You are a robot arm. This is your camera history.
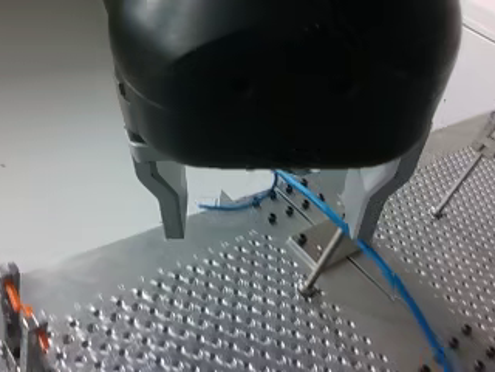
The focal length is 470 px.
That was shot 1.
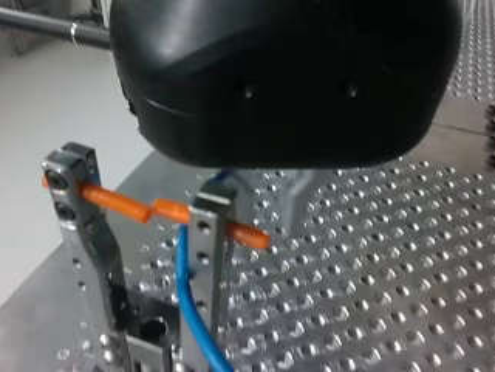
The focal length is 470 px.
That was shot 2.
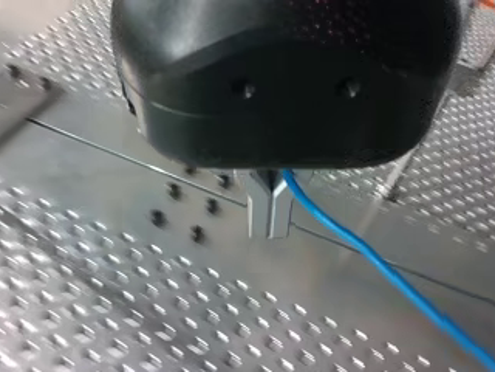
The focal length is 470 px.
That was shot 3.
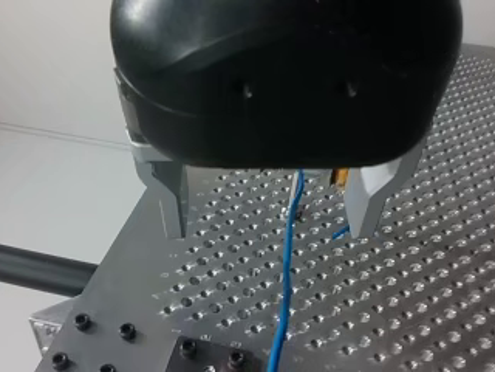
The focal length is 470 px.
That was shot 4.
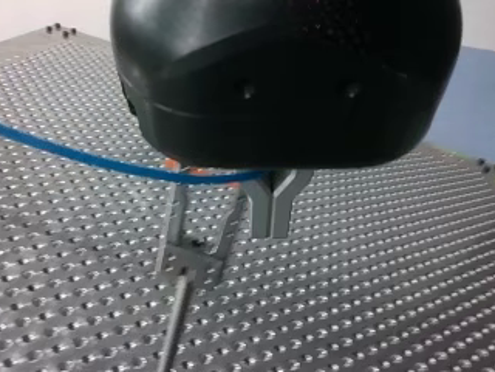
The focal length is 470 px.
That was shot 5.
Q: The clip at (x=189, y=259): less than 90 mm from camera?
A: no
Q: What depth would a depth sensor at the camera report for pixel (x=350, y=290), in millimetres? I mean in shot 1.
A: 484
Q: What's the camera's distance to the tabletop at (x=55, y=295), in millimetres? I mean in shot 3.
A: 265
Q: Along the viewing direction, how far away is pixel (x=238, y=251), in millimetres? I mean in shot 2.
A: 289
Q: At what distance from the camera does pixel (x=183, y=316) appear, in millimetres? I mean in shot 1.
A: 392
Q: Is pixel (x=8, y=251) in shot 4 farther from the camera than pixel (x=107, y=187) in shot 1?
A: no
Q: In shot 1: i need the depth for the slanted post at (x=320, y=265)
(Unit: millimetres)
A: 439
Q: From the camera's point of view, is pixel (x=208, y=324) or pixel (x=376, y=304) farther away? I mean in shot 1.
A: pixel (x=376, y=304)
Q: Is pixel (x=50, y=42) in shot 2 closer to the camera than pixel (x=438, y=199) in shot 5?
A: no
